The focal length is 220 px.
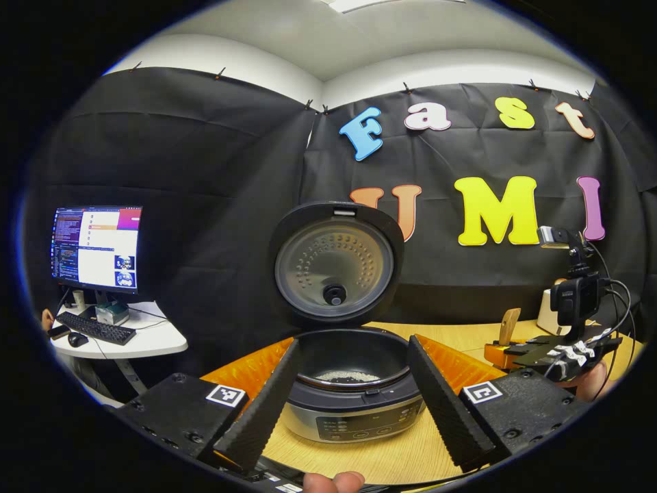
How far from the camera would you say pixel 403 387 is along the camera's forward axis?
17.2cm

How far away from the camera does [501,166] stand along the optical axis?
0.546 meters

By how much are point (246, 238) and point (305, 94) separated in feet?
4.938

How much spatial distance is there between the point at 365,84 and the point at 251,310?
66.70 inches

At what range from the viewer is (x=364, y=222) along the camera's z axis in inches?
11.64

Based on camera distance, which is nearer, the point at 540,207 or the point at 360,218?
the point at 360,218

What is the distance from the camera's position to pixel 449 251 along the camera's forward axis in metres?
0.678

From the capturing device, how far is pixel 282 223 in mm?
282

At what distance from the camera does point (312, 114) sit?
109.7 cm

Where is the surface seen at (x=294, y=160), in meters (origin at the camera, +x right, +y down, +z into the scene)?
(-0.188, -0.508, 1.051)

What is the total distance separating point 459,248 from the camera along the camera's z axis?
0.658 m

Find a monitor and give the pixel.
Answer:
(97, 246)

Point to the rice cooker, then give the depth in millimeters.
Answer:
(351, 411), 144 millimeters

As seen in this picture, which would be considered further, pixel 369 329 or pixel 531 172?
pixel 531 172

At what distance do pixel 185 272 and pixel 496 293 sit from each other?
1.180 m

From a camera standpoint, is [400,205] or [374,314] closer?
[374,314]

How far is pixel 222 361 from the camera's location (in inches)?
31.00

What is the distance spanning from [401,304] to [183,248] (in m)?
0.896

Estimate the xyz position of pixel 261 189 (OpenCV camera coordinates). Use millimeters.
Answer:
(-314, -297, 944)
